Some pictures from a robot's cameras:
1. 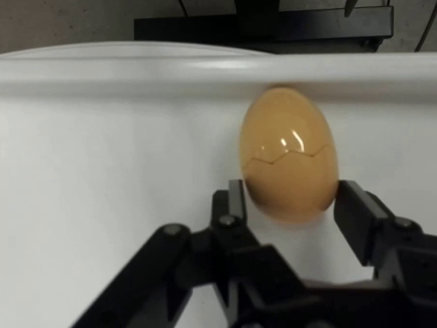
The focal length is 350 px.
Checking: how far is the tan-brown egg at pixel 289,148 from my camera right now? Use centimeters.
15.6
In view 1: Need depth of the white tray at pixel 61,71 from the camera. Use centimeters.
19.4
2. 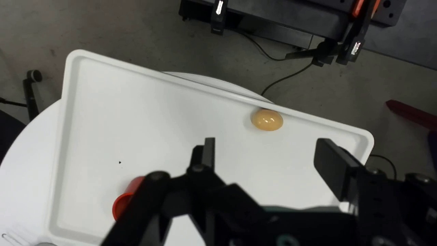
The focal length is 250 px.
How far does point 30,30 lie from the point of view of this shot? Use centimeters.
131.7
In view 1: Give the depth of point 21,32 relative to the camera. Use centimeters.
106.2
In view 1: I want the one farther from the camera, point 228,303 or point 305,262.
point 305,262
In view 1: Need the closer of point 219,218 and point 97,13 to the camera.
point 219,218
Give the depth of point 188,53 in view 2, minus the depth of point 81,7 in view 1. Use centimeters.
29.7
